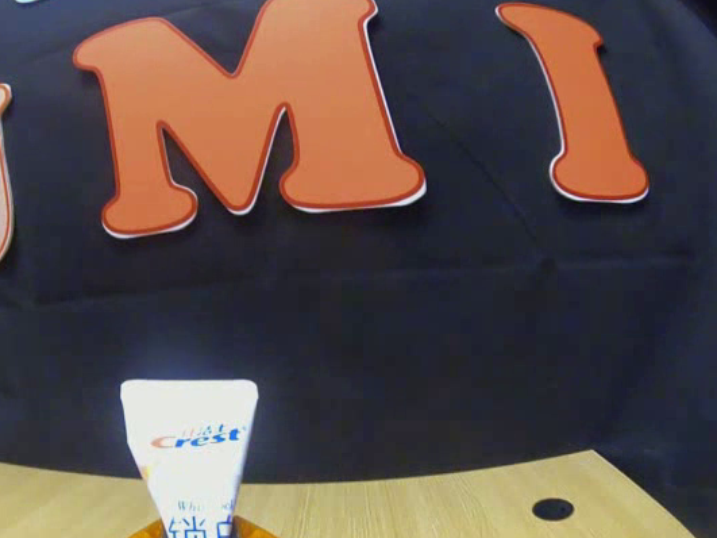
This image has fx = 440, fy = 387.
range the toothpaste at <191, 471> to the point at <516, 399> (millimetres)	447
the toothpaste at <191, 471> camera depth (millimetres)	114
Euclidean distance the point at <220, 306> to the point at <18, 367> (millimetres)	319
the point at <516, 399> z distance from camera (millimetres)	475
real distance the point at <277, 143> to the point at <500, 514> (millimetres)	487
